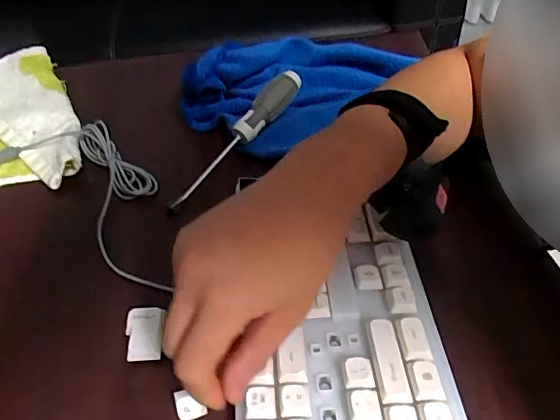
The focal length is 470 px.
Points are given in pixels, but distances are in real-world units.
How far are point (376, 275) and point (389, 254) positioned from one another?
22 mm

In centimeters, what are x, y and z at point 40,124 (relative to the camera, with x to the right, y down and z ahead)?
(-25.0, -8.9, 47.7)

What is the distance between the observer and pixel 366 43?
1357 millimetres

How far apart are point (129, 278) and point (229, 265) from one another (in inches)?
6.72

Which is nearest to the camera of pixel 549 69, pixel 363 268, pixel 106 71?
pixel 363 268

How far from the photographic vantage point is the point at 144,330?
1.020 feet

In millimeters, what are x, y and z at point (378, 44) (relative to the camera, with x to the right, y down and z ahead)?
(281, -472, 1354)

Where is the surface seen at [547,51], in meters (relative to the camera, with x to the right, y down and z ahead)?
(0.283, -0.168, 0.513)

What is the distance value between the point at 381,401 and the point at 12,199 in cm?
35.9

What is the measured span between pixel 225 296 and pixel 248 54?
1.061 feet

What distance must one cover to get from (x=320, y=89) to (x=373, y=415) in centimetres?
29.7

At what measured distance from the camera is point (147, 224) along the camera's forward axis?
38.8 centimetres

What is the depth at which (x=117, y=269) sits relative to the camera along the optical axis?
1.179 ft

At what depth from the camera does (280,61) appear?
486 millimetres

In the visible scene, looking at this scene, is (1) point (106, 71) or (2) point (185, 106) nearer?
(2) point (185, 106)

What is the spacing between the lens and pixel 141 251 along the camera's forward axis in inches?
14.42

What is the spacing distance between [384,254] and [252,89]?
238mm

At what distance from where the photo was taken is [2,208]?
0.417m

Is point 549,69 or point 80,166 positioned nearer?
point 80,166

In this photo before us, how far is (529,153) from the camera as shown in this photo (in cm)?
55.6

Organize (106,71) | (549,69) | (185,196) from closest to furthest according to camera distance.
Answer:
(185,196) → (549,69) → (106,71)

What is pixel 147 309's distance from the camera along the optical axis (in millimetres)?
321

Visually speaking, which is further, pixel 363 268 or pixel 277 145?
pixel 277 145
